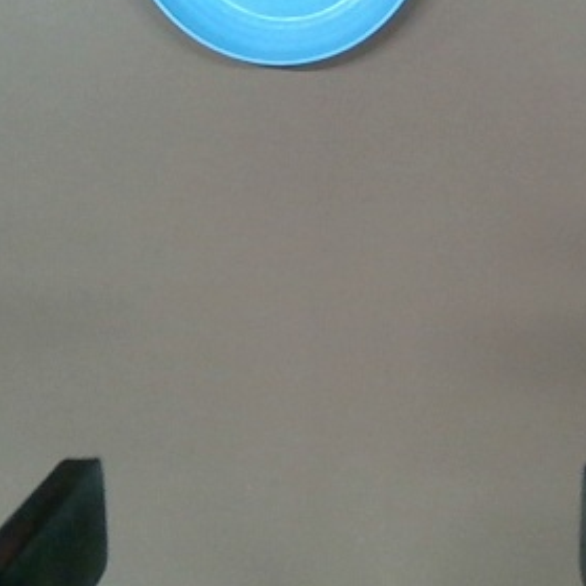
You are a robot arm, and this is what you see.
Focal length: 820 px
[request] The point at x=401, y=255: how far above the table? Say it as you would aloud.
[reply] zero centimetres
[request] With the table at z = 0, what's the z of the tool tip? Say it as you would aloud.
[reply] forty-two centimetres
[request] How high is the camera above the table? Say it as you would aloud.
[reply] fifty-six centimetres
